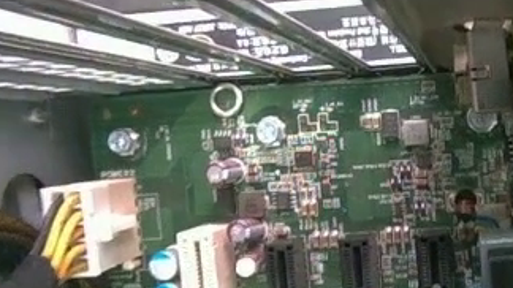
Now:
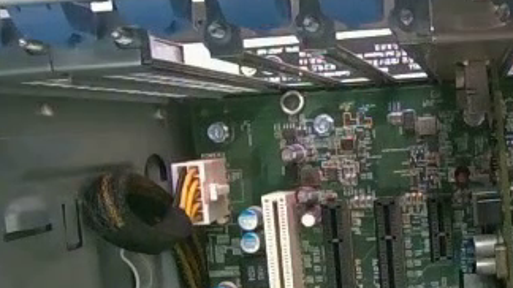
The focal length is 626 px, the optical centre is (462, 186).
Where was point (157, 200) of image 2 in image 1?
[17, 243]
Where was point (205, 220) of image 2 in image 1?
[91, 270]
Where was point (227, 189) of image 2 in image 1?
[133, 222]
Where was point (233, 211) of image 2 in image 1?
[146, 251]
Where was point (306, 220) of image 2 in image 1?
[242, 268]
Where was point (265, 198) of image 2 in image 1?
[182, 237]
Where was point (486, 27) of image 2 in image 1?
out of view
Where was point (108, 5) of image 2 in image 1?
out of view
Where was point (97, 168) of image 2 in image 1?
out of view
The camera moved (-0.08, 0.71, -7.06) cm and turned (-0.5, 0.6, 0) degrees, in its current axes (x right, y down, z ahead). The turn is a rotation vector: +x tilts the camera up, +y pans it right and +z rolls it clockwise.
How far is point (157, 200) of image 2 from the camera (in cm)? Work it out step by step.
Match in image 1: (17, 243)
Lens distortion: too large to triangulate
Estimated depth ≈ 21.0 cm
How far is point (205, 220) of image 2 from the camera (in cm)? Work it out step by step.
Match in image 1: (91, 270)
Lens distortion: too large to triangulate
Estimated depth ≈ 22.2 cm
